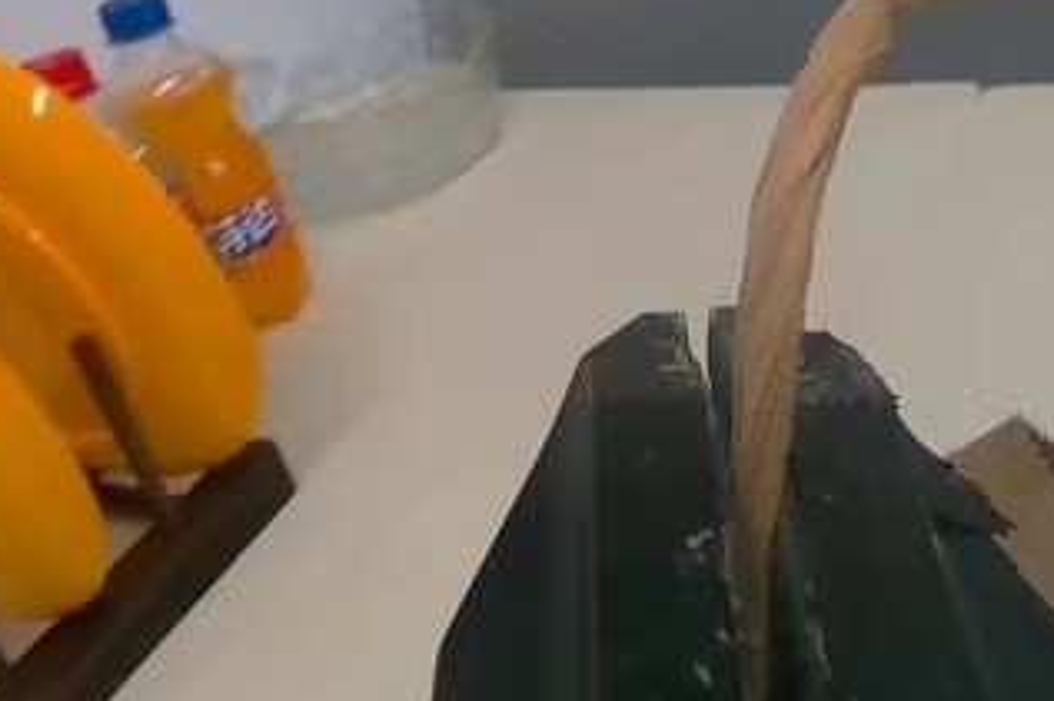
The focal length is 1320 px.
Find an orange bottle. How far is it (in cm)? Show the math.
Location: (167, 94)
Edges: (108, 4), (307, 286)
Apparent span = √((307 - 108)² + (286 - 4)²) = 345 px
Real span ≈ 14.8 cm
Distance = focal length × real span / apparent span = 1320 × 14.8 / 345 = 56.6 cm
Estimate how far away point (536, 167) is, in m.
0.660
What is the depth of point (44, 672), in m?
0.383
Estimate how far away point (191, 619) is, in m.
0.417
